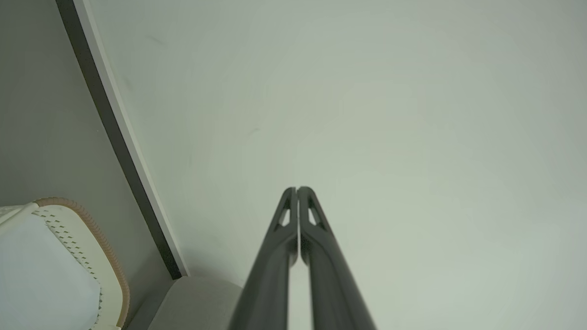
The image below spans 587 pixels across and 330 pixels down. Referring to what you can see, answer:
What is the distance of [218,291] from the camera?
664 millimetres

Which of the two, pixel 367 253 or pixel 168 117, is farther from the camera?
pixel 367 253

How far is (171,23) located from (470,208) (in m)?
0.87

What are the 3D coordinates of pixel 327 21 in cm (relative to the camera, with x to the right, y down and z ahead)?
(6.6, -28.4, 47.9)

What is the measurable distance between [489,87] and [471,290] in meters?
0.71

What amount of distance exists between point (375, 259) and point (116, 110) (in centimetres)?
85.4

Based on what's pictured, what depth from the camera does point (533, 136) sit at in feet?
1.82

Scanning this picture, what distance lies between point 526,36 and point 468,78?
0.13 meters

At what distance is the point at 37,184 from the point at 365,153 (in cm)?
69.9

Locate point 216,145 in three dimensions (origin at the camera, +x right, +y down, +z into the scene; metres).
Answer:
(-0.197, -0.050, 0.613)

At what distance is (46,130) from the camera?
45.6 centimetres

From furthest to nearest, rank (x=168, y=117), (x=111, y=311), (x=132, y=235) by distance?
(x=132, y=235), (x=168, y=117), (x=111, y=311)

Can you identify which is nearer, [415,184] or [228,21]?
[228,21]

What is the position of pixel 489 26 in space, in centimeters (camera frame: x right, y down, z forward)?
(38.9, -27.6, 46.5)

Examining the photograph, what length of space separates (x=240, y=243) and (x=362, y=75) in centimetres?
60.5

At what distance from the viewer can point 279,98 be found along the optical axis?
0.55m

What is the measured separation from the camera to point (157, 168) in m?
0.65

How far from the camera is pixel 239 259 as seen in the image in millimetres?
802

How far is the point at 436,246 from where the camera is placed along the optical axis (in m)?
0.73

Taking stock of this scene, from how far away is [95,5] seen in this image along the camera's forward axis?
480 millimetres

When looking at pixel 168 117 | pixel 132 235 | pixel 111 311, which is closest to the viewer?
pixel 111 311

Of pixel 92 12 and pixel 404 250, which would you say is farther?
pixel 404 250

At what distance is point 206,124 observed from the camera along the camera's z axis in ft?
1.93
